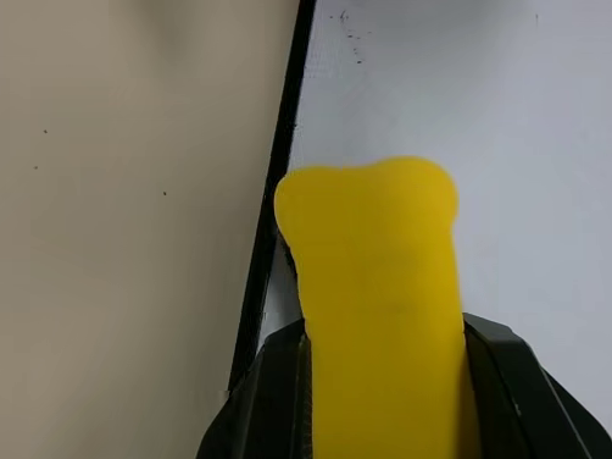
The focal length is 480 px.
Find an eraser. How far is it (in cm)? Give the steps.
Location: (373, 281)
Opposite edges: (310, 341), (462, 319)
Size in pixels = √((462 − 310)² + (341 − 319)²) = 154 px
Physical size ≈ 2.8 cm
Distance from the camera = focal length × physical size ÷ size in pixels = 480 × 2.8 ÷ 154 = 8.7 cm
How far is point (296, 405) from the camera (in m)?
0.07
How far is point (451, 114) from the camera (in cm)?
12.7
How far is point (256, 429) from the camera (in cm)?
6.6
